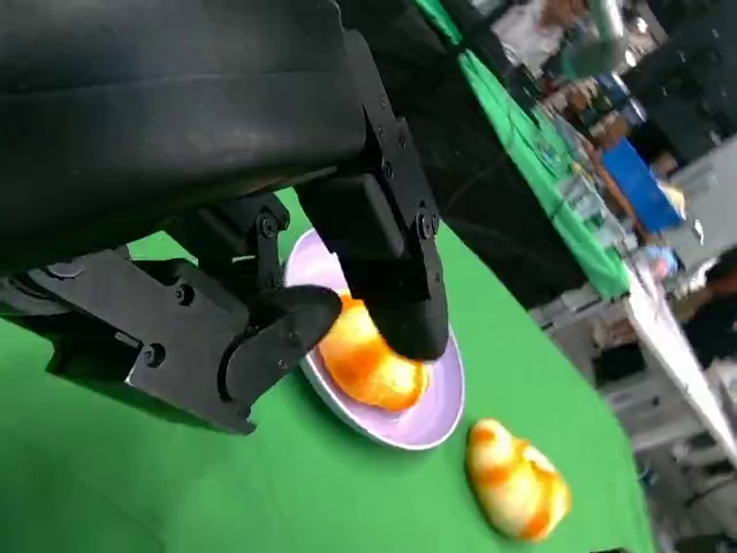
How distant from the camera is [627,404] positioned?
4.578ft

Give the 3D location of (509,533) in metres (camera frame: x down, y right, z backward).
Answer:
(0.212, 0.111, -0.371)

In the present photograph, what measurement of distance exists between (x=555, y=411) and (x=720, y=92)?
2368 millimetres

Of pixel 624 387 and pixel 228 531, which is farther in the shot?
pixel 624 387

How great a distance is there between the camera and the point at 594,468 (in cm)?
58.9

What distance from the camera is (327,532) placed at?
263 mm

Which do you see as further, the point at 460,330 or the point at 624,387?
the point at 624,387

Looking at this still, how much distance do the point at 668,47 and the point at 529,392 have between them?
8.045 feet

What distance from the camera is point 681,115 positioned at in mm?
2262

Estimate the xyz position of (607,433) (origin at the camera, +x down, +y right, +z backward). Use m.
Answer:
(0.241, 0.359, -0.694)

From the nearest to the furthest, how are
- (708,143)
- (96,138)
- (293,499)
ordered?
1. (96,138)
2. (293,499)
3. (708,143)

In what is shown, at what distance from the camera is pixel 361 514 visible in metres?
0.287

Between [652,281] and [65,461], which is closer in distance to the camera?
[65,461]

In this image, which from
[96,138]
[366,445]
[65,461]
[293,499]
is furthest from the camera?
[366,445]

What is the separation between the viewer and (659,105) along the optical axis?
2.311 metres

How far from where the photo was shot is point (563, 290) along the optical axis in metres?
1.175

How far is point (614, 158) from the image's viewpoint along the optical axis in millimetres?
1117

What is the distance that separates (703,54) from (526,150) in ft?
6.111

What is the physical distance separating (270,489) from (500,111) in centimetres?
99.4

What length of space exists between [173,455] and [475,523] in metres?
0.251

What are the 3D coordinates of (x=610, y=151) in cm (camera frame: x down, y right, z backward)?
(-31.7, 58.7, -112.0)

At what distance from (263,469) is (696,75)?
9.092 feet

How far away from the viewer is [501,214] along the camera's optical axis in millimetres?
1089
